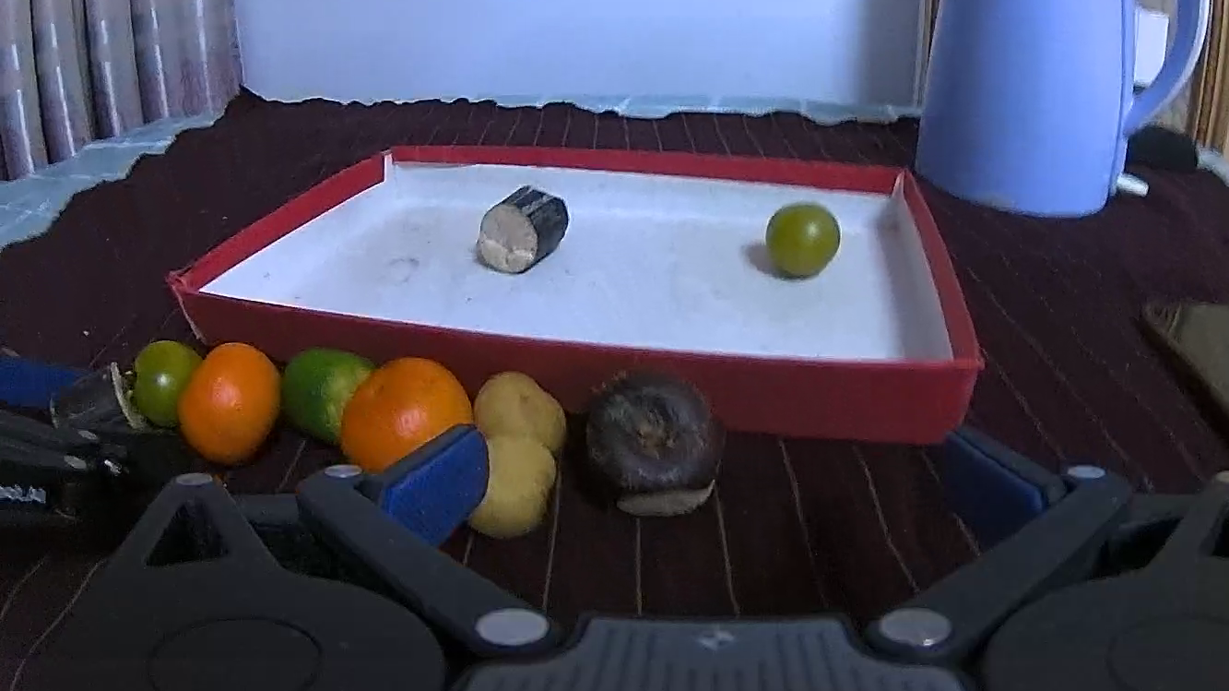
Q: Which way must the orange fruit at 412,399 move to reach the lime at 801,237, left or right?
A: right
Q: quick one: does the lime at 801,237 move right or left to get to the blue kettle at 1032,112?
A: right
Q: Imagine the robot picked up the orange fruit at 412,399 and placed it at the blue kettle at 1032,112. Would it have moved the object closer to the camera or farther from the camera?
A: farther
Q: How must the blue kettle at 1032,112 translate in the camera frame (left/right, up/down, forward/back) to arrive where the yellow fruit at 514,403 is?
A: left: 263 mm / down: 139 mm / back: 203 mm
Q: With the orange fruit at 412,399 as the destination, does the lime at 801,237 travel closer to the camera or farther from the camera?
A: closer
